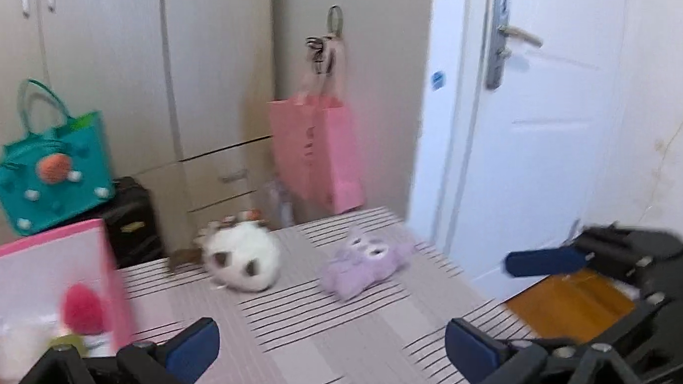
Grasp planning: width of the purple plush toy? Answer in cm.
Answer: 6.7 cm.
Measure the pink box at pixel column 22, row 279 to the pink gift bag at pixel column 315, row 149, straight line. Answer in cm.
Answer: 72.5 cm.
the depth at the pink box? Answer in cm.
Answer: 31.1 cm.
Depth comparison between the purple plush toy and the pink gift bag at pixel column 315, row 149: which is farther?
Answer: The pink gift bag.
